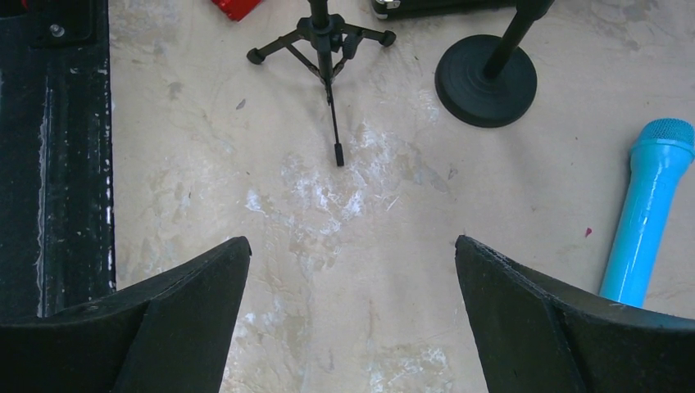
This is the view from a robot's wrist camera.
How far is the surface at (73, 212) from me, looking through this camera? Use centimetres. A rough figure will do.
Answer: 35
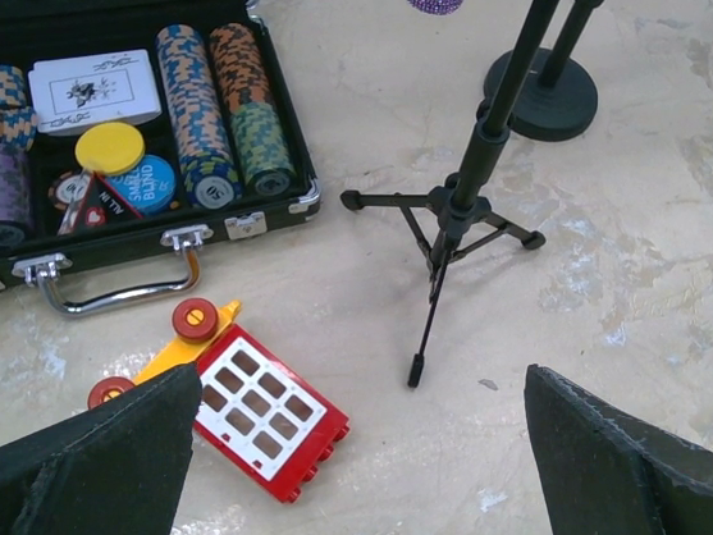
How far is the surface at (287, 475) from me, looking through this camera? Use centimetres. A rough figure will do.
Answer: 33
